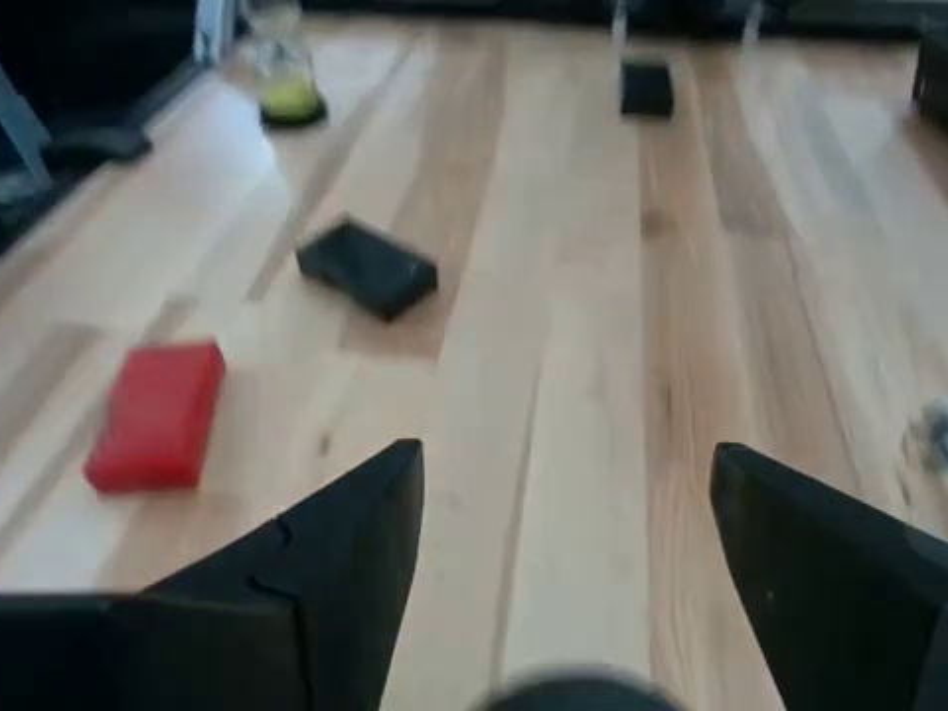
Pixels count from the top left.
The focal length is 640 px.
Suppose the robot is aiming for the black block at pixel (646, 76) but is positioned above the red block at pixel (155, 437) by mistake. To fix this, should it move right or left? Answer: Right
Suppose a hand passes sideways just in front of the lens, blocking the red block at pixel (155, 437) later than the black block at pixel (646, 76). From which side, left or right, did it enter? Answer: Right
